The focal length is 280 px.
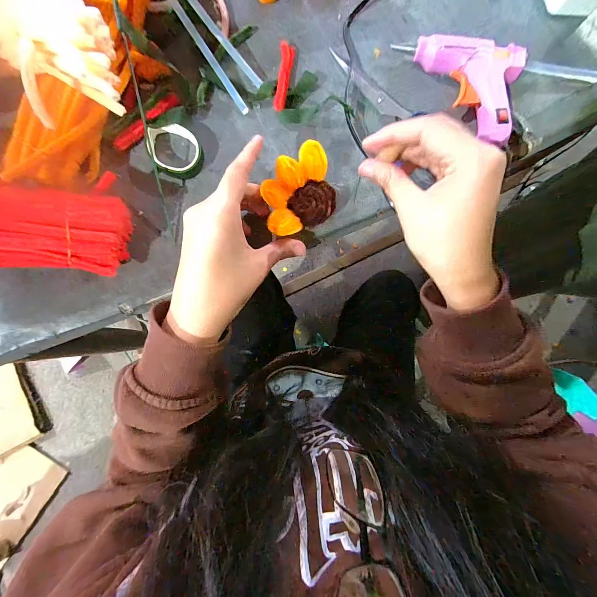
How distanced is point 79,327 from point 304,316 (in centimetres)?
79.8

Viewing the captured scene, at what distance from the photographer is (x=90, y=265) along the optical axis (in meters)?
0.230

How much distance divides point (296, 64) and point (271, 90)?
43 mm

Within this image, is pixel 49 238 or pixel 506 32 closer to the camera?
pixel 49 238

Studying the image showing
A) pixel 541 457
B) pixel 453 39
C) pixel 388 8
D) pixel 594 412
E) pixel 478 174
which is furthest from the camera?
pixel 594 412

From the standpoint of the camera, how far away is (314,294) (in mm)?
1018

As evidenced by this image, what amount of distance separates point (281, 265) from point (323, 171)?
796mm

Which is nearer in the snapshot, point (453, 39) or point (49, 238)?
point (49, 238)

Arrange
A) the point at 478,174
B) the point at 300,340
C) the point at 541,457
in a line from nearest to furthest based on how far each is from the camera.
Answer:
the point at 478,174 < the point at 541,457 < the point at 300,340

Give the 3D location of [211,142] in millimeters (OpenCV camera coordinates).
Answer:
(-84, -151, 275)

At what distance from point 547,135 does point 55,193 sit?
442 mm

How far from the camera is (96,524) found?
8.90 inches

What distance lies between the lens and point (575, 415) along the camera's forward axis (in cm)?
63.2

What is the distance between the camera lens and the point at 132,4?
0.257 m

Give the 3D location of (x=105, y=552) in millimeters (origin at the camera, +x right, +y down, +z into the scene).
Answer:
(-133, 175, 196)

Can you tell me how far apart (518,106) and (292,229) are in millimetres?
261

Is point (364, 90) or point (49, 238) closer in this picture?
point (49, 238)

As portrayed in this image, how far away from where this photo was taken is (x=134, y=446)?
23.2 cm

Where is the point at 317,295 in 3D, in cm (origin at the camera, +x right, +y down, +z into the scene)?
(6.7, -1.1, 102.1)

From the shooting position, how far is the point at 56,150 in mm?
228

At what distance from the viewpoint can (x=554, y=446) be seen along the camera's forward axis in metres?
0.236

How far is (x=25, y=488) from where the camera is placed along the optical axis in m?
0.890

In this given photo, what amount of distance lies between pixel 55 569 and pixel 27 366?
1.036m
